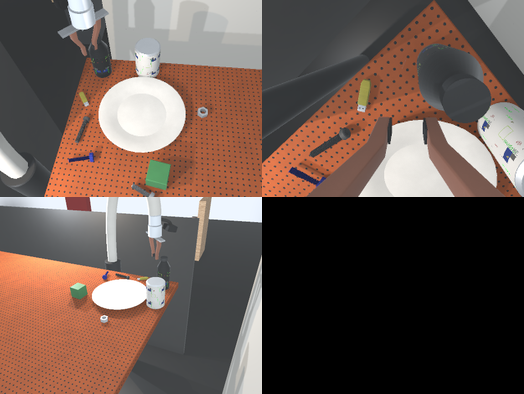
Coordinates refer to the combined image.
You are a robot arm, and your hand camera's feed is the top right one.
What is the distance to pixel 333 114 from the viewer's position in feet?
0.943

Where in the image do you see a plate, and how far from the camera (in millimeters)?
(417, 184), 316 millimeters

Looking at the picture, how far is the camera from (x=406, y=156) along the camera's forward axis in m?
0.297

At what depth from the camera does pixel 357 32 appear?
0.991m

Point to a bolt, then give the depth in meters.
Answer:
(341, 135), 0.278 meters

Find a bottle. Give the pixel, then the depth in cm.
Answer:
(458, 89), 9.7 cm

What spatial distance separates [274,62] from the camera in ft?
2.462

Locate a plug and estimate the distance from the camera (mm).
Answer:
[363,95], 258 mm

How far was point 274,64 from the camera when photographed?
2.510ft

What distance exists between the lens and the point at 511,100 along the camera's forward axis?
9.50 inches

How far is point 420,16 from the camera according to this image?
0.213 meters

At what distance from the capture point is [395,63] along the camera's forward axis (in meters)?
0.242
